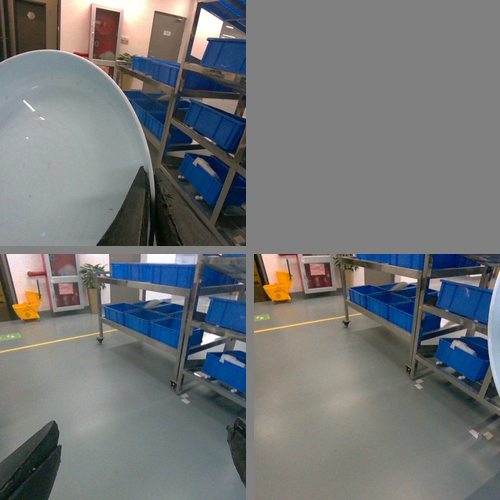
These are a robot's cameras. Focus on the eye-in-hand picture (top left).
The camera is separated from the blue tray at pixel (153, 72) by 79.1 inches.
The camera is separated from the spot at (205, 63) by 54.0 inches.
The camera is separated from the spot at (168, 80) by 69.5 inches.
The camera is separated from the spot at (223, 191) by 43.5 inches.
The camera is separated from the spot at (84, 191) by 4.7 inches.
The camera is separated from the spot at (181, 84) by 59.4 inches.
